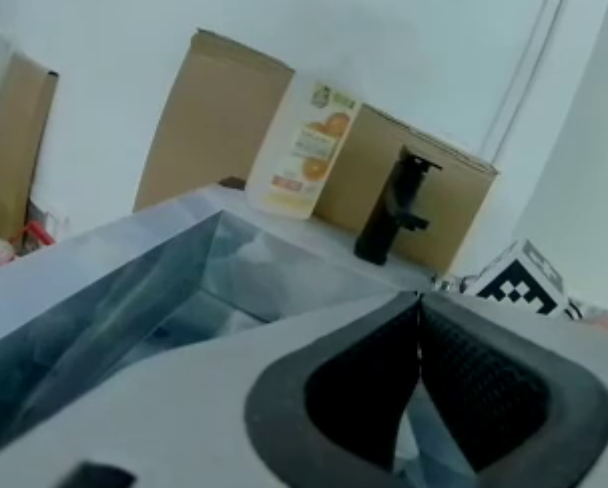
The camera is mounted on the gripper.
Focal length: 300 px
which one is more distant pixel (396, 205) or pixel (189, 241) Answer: Pixel (189, 241).
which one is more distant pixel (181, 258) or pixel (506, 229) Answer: Pixel (506, 229).
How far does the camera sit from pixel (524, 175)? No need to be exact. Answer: 430 millimetres.
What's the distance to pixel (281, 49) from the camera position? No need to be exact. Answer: 474 millimetres.
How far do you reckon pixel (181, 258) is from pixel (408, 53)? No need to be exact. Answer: 461 millimetres.
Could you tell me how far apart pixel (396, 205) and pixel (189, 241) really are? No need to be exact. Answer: 234 millimetres.
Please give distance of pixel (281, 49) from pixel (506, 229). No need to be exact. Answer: 529 millimetres.
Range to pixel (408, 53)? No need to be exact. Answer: 426 millimetres.
